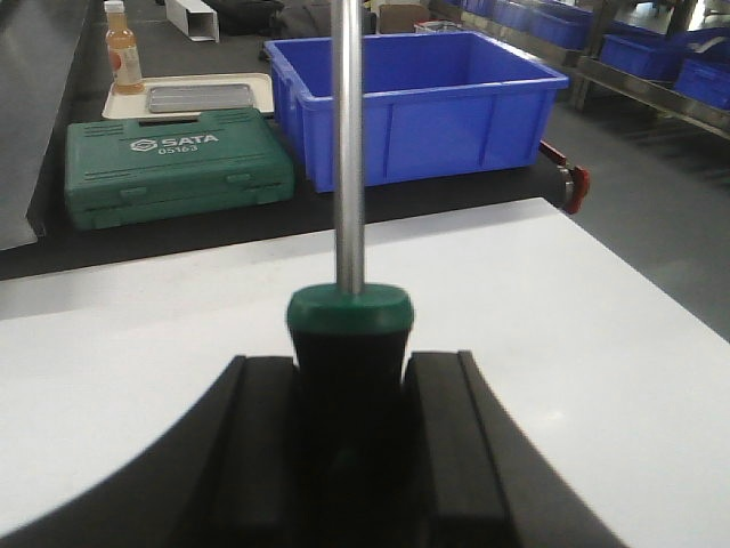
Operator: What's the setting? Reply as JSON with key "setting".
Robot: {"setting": "workshop or industrial area"}
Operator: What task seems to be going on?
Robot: The gripper seems to be holding a tool with a metal shaft upright over a white surface.
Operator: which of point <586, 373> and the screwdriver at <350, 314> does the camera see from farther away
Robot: point <586, 373>
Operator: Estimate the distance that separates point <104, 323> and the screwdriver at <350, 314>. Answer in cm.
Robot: 72.9 cm
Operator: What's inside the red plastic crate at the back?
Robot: The large plastic crate at the back is blue, not red, and its contents can't be seen clearly.
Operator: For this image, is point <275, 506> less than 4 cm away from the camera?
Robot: no
